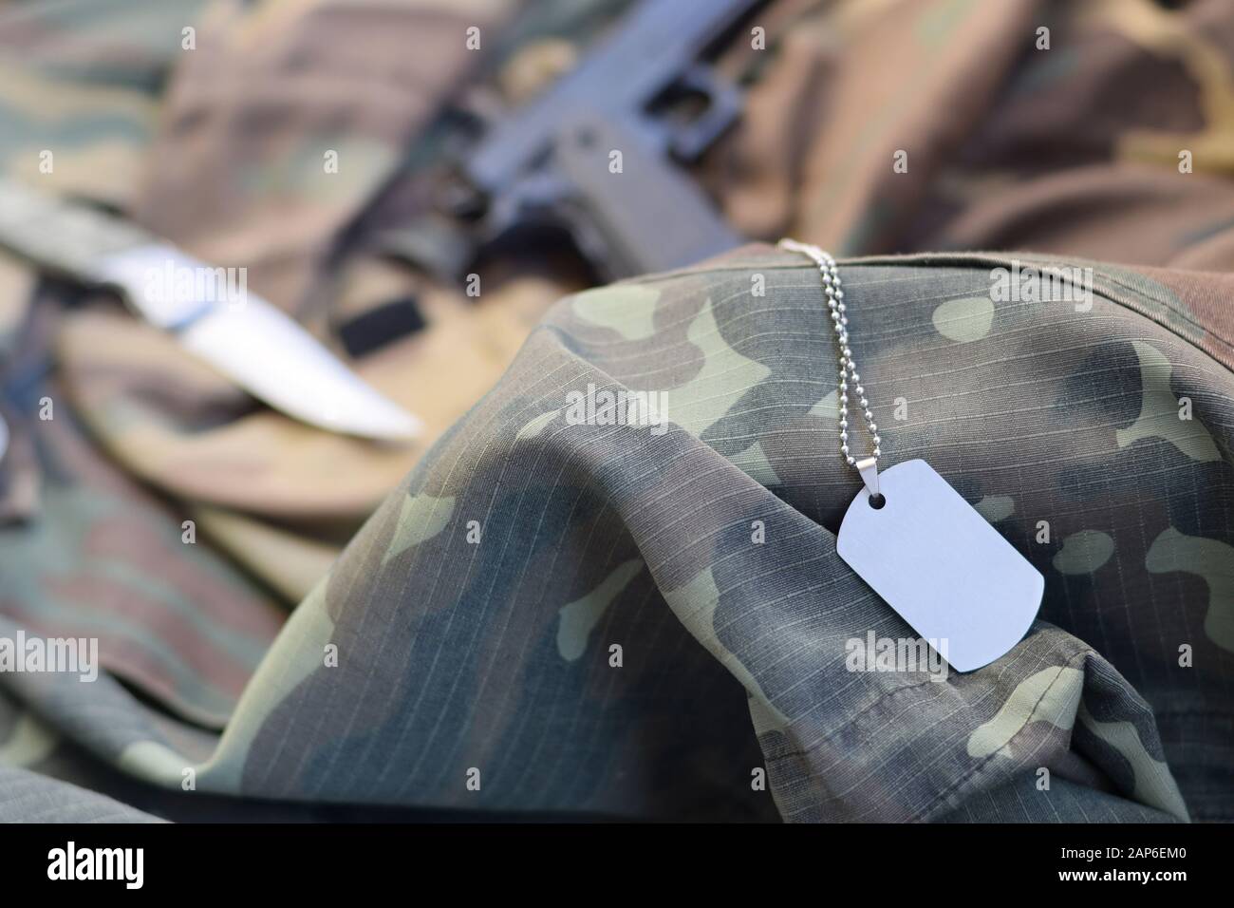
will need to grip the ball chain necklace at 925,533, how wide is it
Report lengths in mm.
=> 33 mm
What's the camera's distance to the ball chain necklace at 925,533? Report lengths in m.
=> 0.415 m
